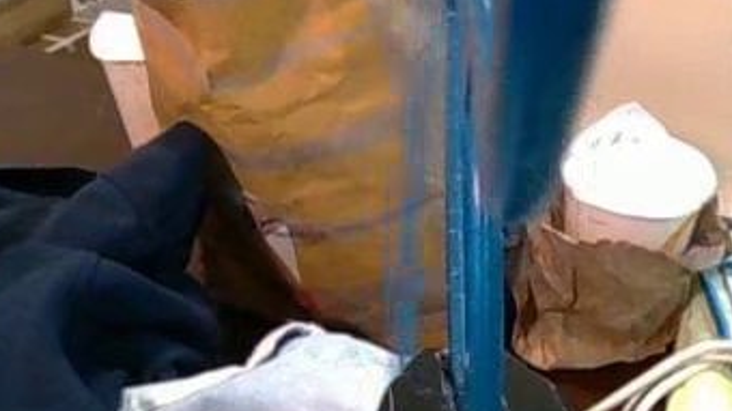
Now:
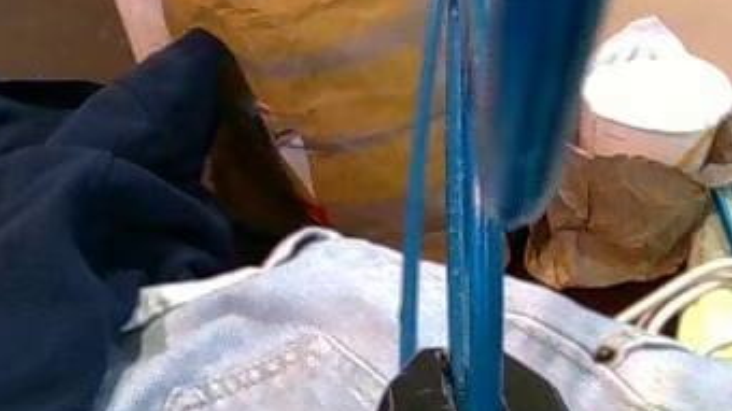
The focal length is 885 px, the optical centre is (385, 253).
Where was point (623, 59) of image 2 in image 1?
[607, 143]
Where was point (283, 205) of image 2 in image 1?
[269, 290]
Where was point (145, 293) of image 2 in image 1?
[128, 394]
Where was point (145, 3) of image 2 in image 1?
[138, 85]
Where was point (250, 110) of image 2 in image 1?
[237, 199]
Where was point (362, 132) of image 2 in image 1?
[348, 218]
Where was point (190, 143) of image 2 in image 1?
[176, 233]
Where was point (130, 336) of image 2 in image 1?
out of view
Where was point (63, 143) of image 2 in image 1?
[49, 237]
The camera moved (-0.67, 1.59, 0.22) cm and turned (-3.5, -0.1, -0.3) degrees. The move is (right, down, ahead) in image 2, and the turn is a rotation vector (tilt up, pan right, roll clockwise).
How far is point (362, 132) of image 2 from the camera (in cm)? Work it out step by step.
In image 1: (348, 218)
Lens distortion: small
With the camera's turn undone = (348, 218) rotated by (3.5, 0.1, 0.3) degrees = (350, 163)
Shift in y = 163 - 132 = 31 px
Pixels from centre = 163 - 253 = -90 px
Depth = (focal length * move down - pixels from centre * move ahead) / shift = (885 * 1.59 - (-90) * 0.22) / 31 = (1407.15 - (-19.8)) / 31 = 1426.95 / 31 = 46.0 cm
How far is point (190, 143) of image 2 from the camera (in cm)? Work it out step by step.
In image 1: (176, 233)
Lens distortion: small
With the camera's turn undone = (176, 233) rotated by (3.5, 0.1, 0.3) degrees = (177, 178)
Shift in y = 178 - 143 = 35 px
Pixels from centre = 178 - 253 = -75 px
Depth = (focal length * move down - pixels from centre * move ahead) / shift = (885 * 1.59 - (-75) * 0.22) / 35 = (1407.15 - (-16.5)) / 35 = 1423.65 / 35 = 40.7 cm
